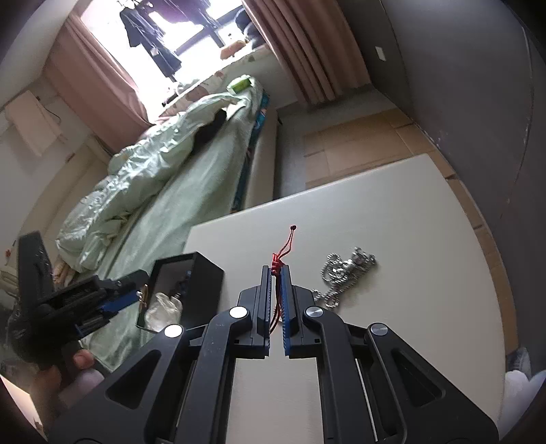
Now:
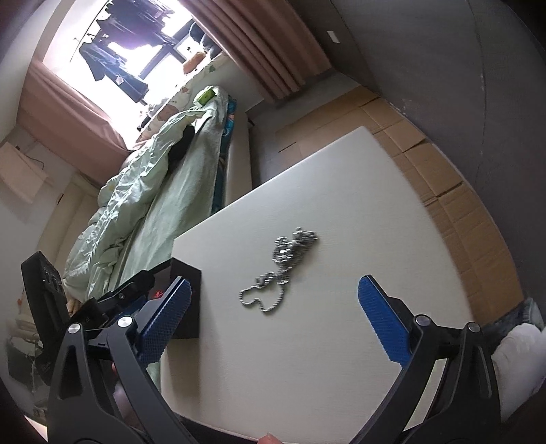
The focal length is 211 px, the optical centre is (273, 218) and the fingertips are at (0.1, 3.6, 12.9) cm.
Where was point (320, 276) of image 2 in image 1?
[376, 305]
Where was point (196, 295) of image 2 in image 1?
[215, 298]
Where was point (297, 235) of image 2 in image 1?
[356, 255]
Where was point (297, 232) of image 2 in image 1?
[355, 253]
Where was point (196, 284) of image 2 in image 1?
[216, 285]
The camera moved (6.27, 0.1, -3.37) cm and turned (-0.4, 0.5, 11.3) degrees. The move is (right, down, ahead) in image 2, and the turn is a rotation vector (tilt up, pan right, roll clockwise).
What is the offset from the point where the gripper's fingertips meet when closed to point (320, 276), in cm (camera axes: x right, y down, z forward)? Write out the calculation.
In image 1: (376, 305)
Lens distortion: too large to triangulate
Estimated depth ~ 20.7 cm
Right of the camera ~ 4.9 cm
Down from the camera ~ 5.9 cm
Offset = (right, down, depth) - fingertips = (4.9, 5.9, 20.7) - (0.1, 3.6, 12.9) = (4.8, 2.3, 7.8) cm
Would closing now pinch that exact spot? no
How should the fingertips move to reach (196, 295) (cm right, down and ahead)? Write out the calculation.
In image 1: (215, 298)
Lens distortion: too large to triangulate
Estimated depth ~ 29.7 cm
Right of the camera ~ -12.0 cm
Down from the camera ~ 12.0 cm
Offset = (right, down, depth) - fingertips = (-12.0, 12.0, 29.7) - (0.1, 3.6, 12.9) = (-12.1, 8.4, 16.8) cm
Would closing now pinch that exact spot? no
